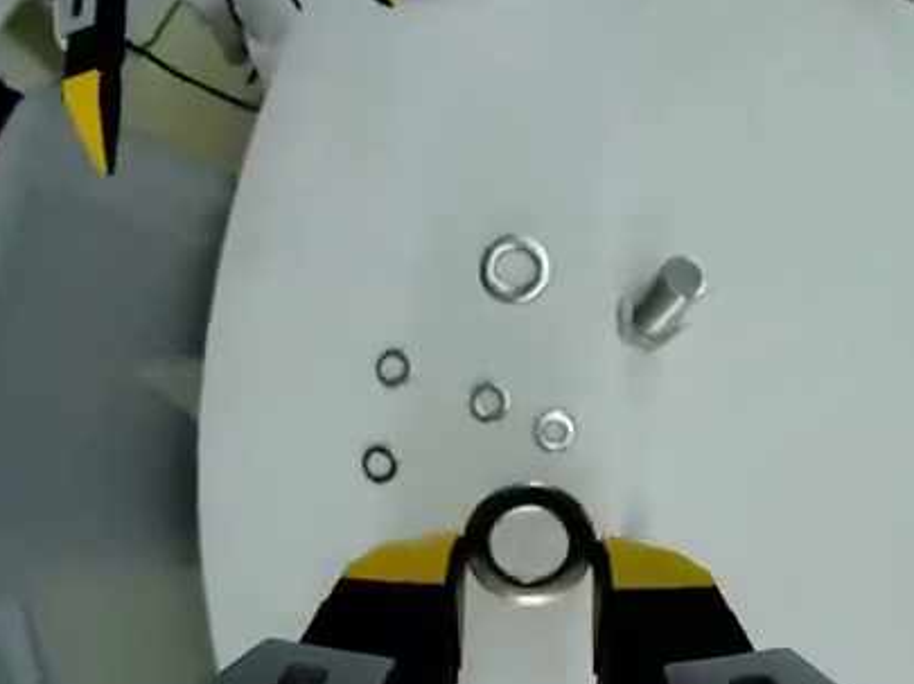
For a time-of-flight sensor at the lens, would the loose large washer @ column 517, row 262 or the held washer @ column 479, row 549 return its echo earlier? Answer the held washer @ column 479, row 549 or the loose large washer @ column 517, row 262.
the held washer
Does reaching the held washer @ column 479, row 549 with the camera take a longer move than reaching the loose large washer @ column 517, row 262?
no
